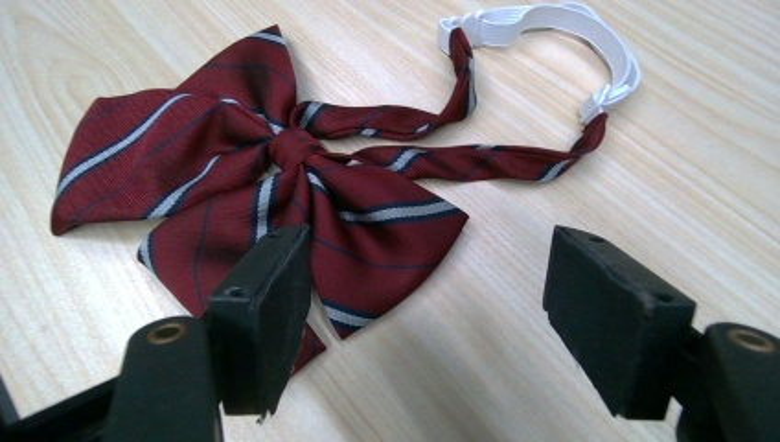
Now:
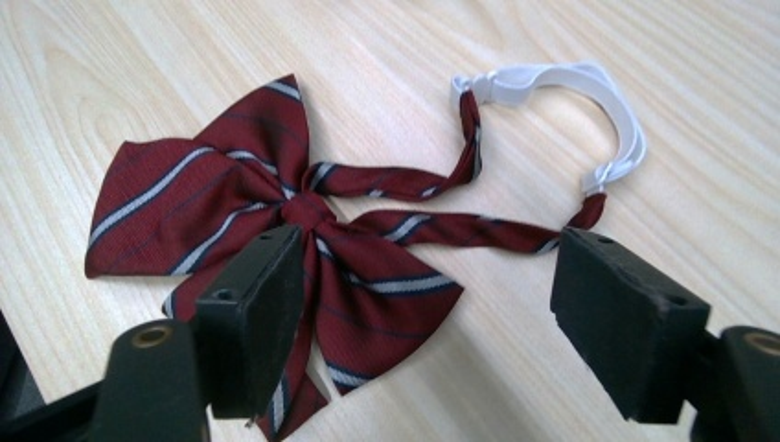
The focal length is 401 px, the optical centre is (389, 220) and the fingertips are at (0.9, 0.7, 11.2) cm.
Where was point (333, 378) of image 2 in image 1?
[332, 319]
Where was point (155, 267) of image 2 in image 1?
[129, 212]
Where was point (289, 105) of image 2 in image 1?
[274, 50]
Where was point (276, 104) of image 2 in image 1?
[260, 50]
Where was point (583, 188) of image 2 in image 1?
[581, 119]
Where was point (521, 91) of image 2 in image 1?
[509, 27]
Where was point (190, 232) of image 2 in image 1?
[169, 176]
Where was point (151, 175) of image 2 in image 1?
[127, 124]
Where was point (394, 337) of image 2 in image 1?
[397, 270]
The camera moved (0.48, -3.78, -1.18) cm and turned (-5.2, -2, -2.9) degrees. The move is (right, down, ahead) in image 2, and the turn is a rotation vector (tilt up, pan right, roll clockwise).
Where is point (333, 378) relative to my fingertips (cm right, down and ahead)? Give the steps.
In image 1: (332, 319)
Lens distortion: small
Corrected for the turn = (332, 319) rotated by (5.2, 2, 2.9) degrees = (343, 278)
Shift in y = 278 - 378 = -100 px
Pixels from centre = 278 - 220 = 58 px
Depth = (focal length * move down - pixels from centre * move ahead) / shift = (401 * (-3.78) - 58 * (-1.18)) / (-100) = (-1515.78 - (-68.44)) / (-100) = -1447.34 / (-100) = 14.5 cm
Right of the camera = (x - centre x) * depth / focal length = (333 - 389) * 14.5 / 401 = -2.0 cm
Down from the camera = (y - centre y) * depth / focal length = (378 - 220) * 14.5 / 401 = 5.7 cm
From the fingertips = (right, down, depth) - fingertips = (-2.0, 5.7, 14.5) - (0.9, 0.7, 11.2) = (-2.9, 5.0, 3.3) cm
Between the fingers? no
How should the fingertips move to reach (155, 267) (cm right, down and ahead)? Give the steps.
In image 1: (129, 212)
Lens distortion: small
Corrected for the turn = (129, 212) rotated by (5.2, 2, 2.9) degrees = (148, 163)
Shift in y = 163 - 267 = -104 px
Pixels from centre = 163 - 220 = -57 px
Depth = (focal length * move down - pixels from centre * move ahead) / shift = (401 * (-3.78) - (-57) * (-1.18)) / (-104) = (-1515.78 - 67.26) / (-104) = -1583.04 / (-104) = 15.2 cm
Right of the camera = (x - centre x) * depth / focal length = (155 - 389) * 15.2 / 401 = -8.9 cm
Down from the camera = (y - centre y) * depth / focal length = (267 - 220) * 15.2 / 401 = 1.8 cm
From the fingertips = (right, down, depth) - fingertips = (-8.9, 1.8, 15.2) - (0.9, 0.7, 11.2) = (-9.8, 1.1, 4.0) cm
Between the fingers? no
